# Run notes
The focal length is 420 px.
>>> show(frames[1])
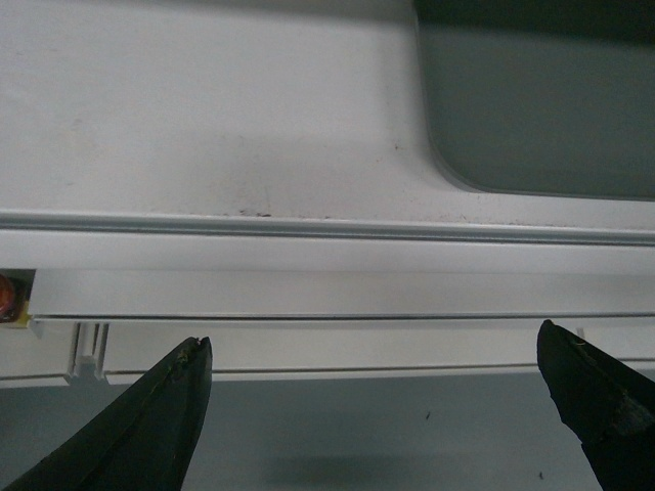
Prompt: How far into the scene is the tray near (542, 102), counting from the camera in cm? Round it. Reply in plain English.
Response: I'd estimate 25 cm.

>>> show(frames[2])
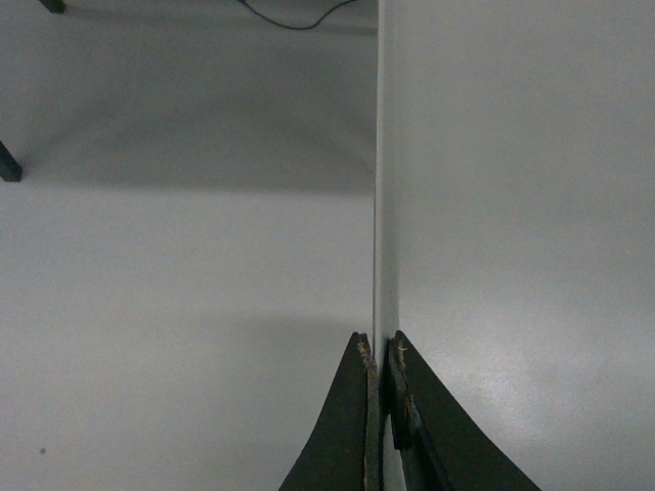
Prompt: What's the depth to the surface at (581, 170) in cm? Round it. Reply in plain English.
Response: Depth: 13 cm.

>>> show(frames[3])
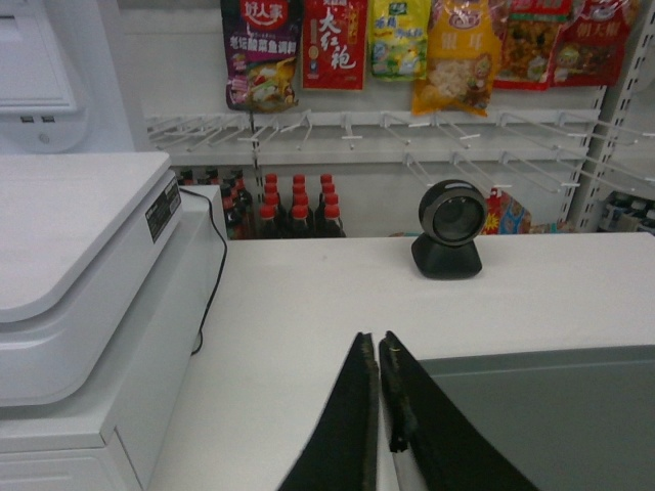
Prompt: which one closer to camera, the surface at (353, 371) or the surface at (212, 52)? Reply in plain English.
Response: I'd say the surface at (353, 371).

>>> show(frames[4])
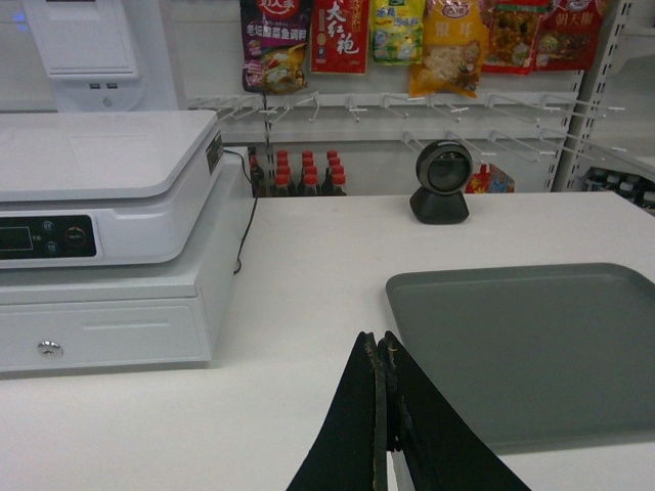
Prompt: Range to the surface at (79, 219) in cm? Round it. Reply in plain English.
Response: About 34 cm from the camera.

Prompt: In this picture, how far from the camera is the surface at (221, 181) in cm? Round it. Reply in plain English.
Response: 58 cm or so.

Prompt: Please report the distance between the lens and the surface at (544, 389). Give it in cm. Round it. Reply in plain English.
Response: Close to 40 cm.

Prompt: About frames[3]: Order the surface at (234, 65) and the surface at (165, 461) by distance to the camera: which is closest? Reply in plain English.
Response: The surface at (165, 461) is nearer the lens.

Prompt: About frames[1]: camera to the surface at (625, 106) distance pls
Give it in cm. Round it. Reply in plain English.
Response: Somewhere near 26 cm.

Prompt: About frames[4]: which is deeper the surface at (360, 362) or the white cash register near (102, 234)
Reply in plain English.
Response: The white cash register near (102, 234), by depth.

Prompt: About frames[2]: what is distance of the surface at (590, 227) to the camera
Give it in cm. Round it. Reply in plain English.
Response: Roughly 13 cm.

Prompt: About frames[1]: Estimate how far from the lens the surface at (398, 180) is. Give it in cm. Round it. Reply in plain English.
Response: Roughly 22 cm from the viewpoint.

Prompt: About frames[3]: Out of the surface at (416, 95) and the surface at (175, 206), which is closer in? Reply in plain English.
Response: The nearer one is the surface at (175, 206).

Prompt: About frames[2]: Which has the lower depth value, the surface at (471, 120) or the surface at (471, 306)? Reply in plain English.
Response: The surface at (471, 306) is nearer.

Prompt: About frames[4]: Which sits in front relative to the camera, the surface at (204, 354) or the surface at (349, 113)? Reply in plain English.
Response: Pretty sure it's the surface at (204, 354).

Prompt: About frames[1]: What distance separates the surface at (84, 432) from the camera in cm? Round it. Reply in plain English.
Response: Roughly 7 cm.

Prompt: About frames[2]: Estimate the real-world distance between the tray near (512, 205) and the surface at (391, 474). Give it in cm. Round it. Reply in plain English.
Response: That's roughly 8 cm.

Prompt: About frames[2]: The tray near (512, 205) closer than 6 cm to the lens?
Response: Nope

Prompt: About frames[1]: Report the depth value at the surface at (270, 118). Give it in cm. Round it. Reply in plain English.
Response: The depth is 23 cm.

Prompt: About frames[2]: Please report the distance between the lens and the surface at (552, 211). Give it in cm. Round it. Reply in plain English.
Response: Somewhere near 13 cm.

